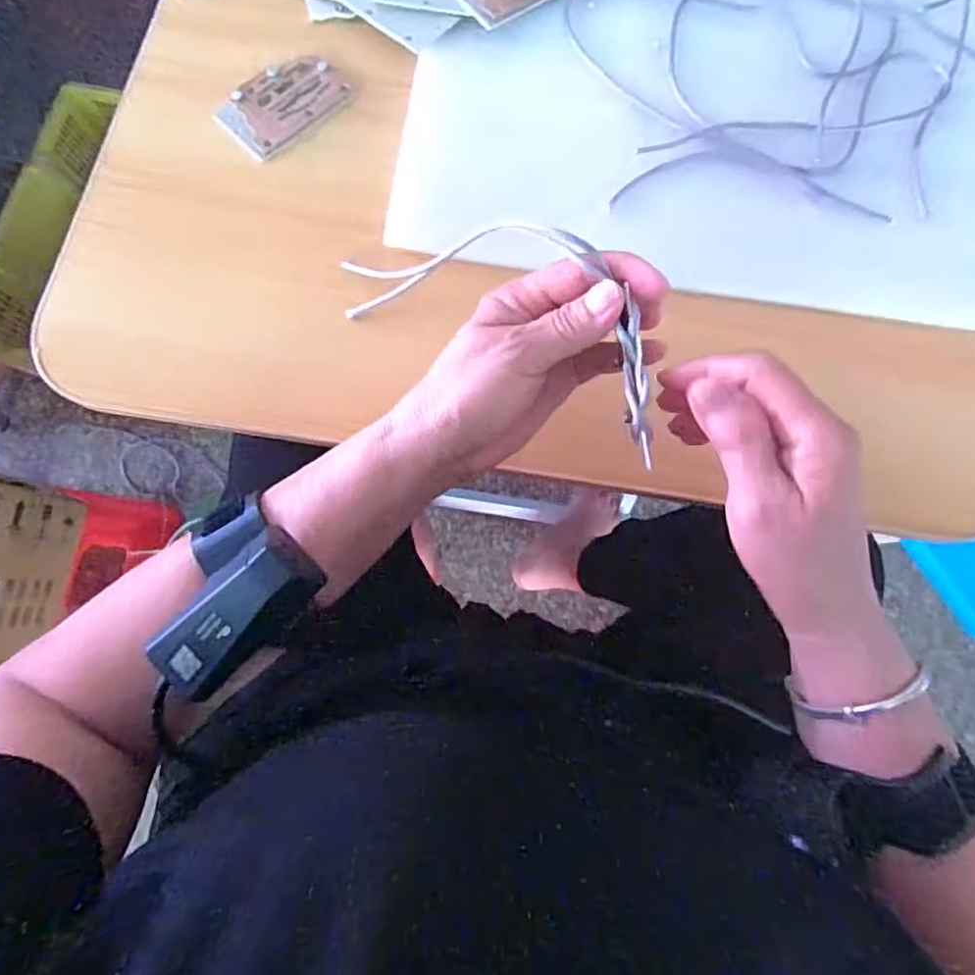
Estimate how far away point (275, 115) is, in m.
0.406
